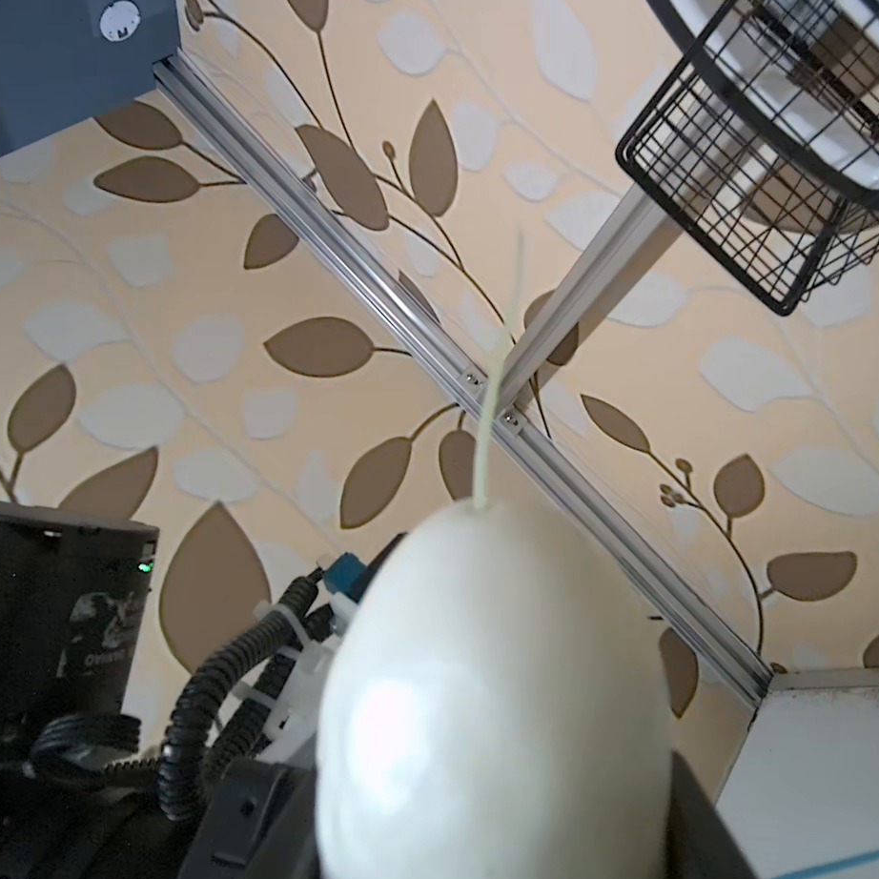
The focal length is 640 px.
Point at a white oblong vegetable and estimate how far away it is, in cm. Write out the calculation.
Position in the image: (496, 706)
Endpoints: (317, 757), (670, 757)
Apparent size = 670 - 317 = 353 px
Real size: about 4.2 cm
Depth = focal length * real size / apparent size = 640 * 4.2 / 353 = 7.6 cm
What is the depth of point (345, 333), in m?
0.73
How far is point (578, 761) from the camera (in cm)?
7.0
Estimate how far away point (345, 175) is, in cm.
68.0
